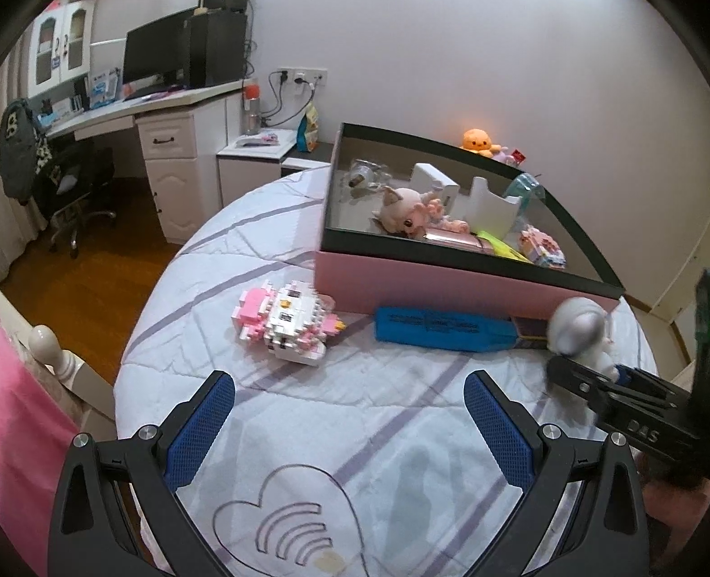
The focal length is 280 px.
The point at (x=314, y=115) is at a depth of 1077 millimetres.
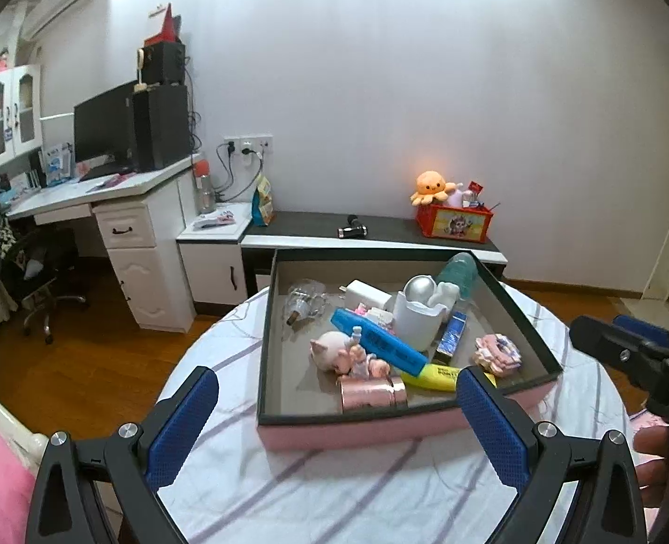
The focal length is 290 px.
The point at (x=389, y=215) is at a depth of 1440 millimetres.
